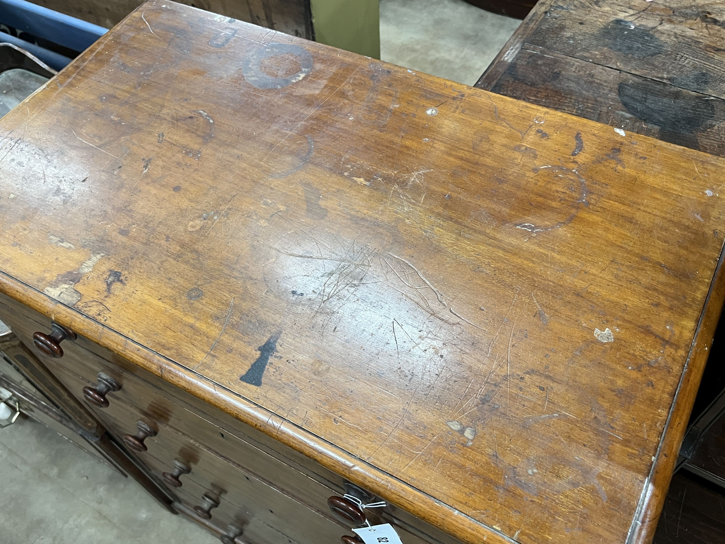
In the actual world, the spot at pixel 675,339 is how far from the turned wooden knob at 53,340? No need to be exact.
72 cm
What distance is the turned wooden knob at 53,340 from the camera at? No need to be exact.
88 cm
Which one's further back, the spot at pixel 573,282 or the spot at pixel 265,37?
the spot at pixel 265,37
What distance is the spot at pixel 675,339 from the camera at? No need to be exact.
73 cm
what is distance between the spot at pixel 377,250 and the spot at pixel 265,37
No need to be exact.
43 cm
What's the depth to the spot at pixel 377,250? No need to be exact.
82 cm
